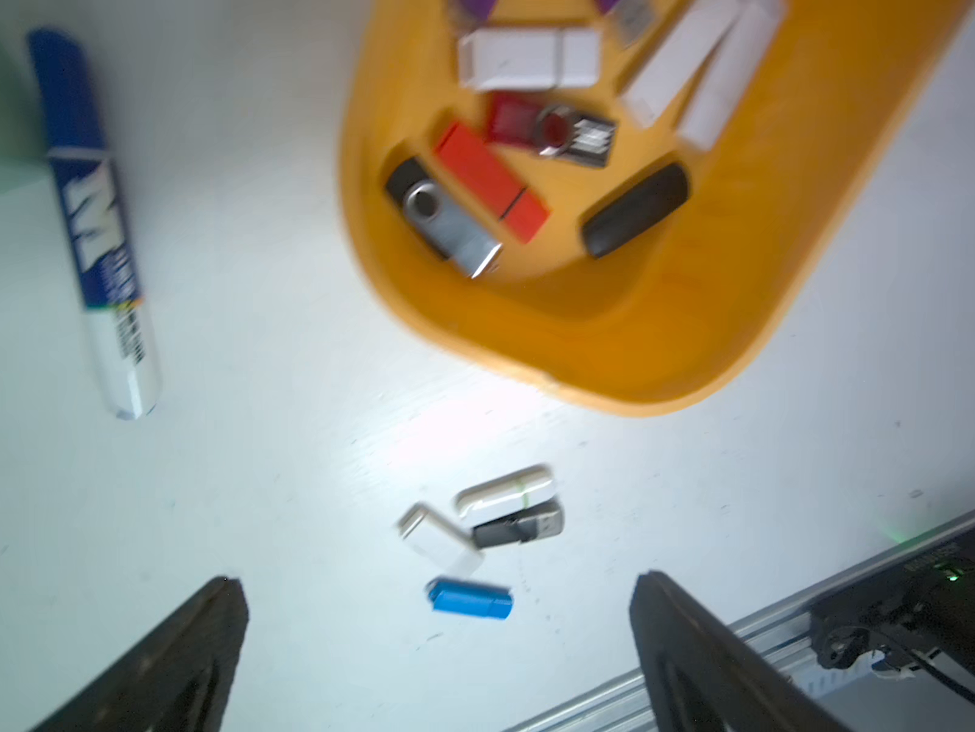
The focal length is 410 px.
Query: Compute the lateral displacement of the blue marker at (80, 163) from the center of the fingertips. Answer in centimeters.
Result: left by 12.5
Query: How far is the blue marker at (80, 163) beyond where the jaws currently end, along the gripper axis? Answer in centimeters. Just the number.
Result: 9.2
Query: Gripper-frame vertical error to the blue marker at (80, 163)? Answer in centimeters.
Result: up by 8.2
